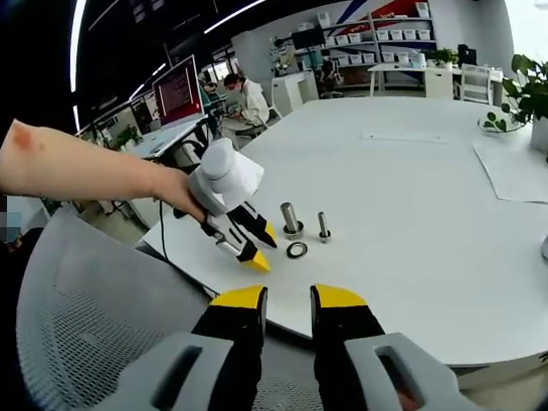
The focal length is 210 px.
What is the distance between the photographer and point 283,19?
3.958 meters

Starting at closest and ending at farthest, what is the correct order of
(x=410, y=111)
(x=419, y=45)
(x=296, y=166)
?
(x=296, y=166)
(x=410, y=111)
(x=419, y=45)

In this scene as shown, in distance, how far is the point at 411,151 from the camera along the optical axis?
471 millimetres

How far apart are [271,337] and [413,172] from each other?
438mm

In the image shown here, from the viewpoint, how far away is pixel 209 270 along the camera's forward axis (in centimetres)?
37.1

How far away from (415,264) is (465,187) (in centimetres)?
23.9

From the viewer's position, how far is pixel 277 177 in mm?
567

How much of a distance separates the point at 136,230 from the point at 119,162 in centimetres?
251.6

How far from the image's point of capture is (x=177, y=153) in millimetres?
2373

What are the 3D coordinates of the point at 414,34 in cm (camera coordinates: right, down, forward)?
(291.9, -352.7, 257.2)

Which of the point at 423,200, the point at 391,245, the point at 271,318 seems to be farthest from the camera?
the point at 423,200

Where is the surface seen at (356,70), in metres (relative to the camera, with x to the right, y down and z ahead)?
(1.916, -3.138, 3.979)

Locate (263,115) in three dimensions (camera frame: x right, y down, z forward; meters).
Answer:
(-0.121, -1.043, 2.303)

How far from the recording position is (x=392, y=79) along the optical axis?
3.605 meters

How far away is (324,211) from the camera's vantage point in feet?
1.334

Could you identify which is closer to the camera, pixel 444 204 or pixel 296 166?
pixel 444 204

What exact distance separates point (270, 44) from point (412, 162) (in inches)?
218.71

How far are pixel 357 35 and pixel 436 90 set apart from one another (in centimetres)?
290.8

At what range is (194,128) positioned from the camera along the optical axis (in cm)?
66.6

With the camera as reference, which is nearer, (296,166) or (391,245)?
(391,245)

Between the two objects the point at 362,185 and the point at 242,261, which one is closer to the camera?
the point at 242,261

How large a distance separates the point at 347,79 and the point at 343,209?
5143mm

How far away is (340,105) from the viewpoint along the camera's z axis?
3.261 feet
